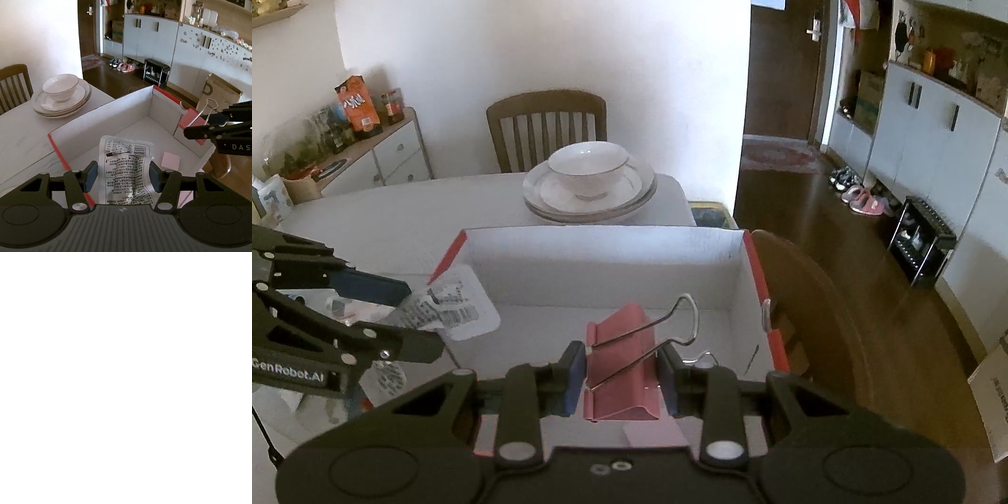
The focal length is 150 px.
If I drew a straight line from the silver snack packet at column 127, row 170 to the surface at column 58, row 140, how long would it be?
approx. 17.6 centimetres

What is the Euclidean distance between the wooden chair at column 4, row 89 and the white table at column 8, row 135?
approx. 75.9 centimetres

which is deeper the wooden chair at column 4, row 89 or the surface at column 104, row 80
the surface at column 104, row 80

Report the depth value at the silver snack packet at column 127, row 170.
approx. 14.1 centimetres

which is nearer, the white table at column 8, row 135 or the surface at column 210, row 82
the white table at column 8, row 135

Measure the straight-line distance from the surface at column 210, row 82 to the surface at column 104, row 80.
approx. 147.5 centimetres

